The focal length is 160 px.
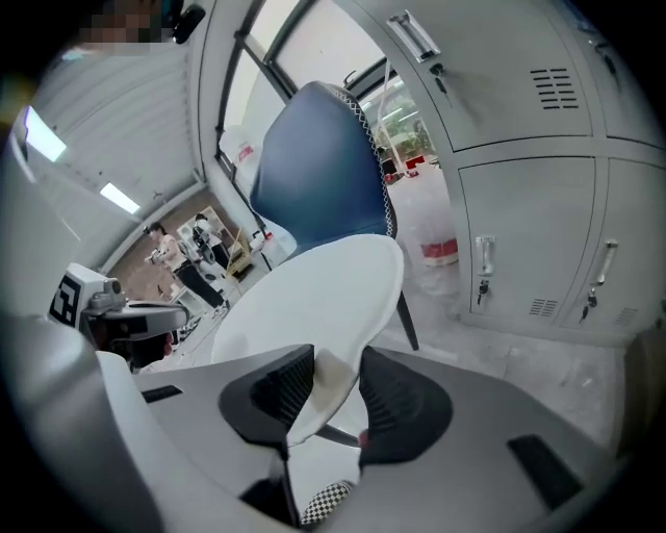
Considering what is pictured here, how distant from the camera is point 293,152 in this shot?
1.095 ft

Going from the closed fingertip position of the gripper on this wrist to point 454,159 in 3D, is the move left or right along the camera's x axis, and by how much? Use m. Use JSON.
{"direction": "right", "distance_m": 0.218}

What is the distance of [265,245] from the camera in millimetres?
1432

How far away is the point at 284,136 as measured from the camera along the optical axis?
333mm

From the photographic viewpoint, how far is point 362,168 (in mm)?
257

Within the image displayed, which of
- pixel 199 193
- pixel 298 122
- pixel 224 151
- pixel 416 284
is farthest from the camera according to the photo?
pixel 199 193

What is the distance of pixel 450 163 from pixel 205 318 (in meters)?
3.711

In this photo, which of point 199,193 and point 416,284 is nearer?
point 416,284

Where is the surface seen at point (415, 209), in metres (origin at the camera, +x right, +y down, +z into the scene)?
(0.261, -0.190, 0.469)

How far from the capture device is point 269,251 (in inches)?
57.57

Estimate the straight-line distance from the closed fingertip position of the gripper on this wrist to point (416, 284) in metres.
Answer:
0.679

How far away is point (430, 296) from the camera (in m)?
0.609

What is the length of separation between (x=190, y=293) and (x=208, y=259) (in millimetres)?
1017

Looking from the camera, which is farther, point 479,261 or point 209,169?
point 209,169

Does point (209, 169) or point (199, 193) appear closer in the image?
point (209, 169)

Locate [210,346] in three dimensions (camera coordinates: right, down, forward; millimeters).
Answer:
(-1445, 907, 1415)

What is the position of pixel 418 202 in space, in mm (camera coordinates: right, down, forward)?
(265, -209, 452)

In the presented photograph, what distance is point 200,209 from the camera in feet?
10.112

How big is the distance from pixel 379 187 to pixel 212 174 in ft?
13.472

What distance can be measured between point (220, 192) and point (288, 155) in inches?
155.53

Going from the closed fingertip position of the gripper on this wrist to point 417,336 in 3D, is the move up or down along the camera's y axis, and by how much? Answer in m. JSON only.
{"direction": "down", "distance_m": 0.207}

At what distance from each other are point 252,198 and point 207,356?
70.62 inches

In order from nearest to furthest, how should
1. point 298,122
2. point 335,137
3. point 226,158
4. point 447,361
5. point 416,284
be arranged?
1. point 335,137
2. point 298,122
3. point 447,361
4. point 416,284
5. point 226,158

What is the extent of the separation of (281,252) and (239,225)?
2.959 m

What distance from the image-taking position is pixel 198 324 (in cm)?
238.1

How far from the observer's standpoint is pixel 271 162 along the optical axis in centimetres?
40.7

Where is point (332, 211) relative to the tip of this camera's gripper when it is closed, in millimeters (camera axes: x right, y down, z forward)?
(-2, -189, 265)
